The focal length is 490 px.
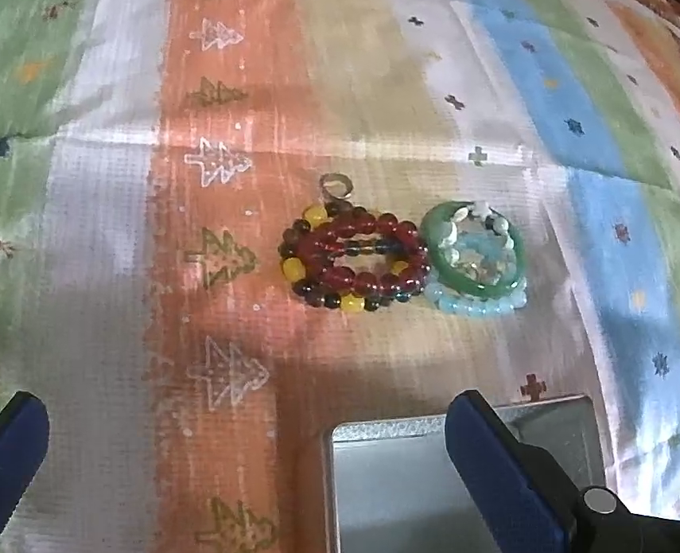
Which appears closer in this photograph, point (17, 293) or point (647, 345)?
point (17, 293)

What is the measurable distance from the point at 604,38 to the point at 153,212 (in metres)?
0.632

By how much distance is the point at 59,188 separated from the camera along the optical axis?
0.830 ft

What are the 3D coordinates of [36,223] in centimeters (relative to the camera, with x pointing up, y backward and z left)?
(3.0, -24.0, 17.3)

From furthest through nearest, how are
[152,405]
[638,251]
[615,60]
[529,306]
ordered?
[615,60], [638,251], [529,306], [152,405]

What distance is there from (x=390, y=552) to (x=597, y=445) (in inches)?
4.56

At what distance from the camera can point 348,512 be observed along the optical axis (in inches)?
8.86

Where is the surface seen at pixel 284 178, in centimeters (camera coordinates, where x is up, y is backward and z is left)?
(6.2, -30.5, 3.4)

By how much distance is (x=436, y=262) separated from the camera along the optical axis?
301 millimetres

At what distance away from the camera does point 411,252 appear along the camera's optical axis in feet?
0.952

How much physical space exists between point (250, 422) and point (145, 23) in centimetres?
31.5

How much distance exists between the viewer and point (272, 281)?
27.3 centimetres

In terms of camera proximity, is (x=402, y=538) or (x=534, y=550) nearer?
(x=534, y=550)

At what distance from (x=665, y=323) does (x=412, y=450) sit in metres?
0.268

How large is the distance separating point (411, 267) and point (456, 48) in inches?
10.28

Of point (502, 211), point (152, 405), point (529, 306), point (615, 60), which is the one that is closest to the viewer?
point (152, 405)

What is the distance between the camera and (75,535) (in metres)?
0.179

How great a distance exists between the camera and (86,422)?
0.205 metres

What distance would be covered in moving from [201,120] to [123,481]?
22.8cm

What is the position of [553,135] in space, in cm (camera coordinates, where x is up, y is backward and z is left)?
(12.2, -40.0, -19.8)

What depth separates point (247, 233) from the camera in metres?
0.280

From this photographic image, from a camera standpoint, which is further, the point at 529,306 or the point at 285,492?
the point at 529,306

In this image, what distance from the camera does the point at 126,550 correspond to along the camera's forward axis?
0.601 ft
